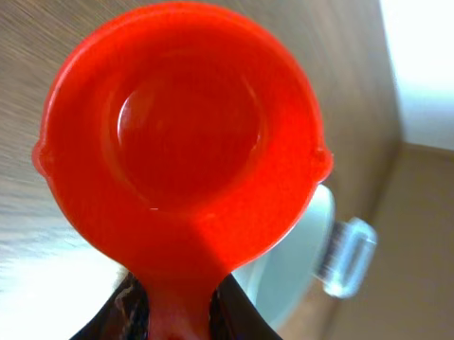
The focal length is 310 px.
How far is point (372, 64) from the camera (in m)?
0.47
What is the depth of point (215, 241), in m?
0.09
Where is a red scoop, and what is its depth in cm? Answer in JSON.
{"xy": [182, 156], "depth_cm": 9.4}
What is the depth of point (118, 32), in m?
0.07
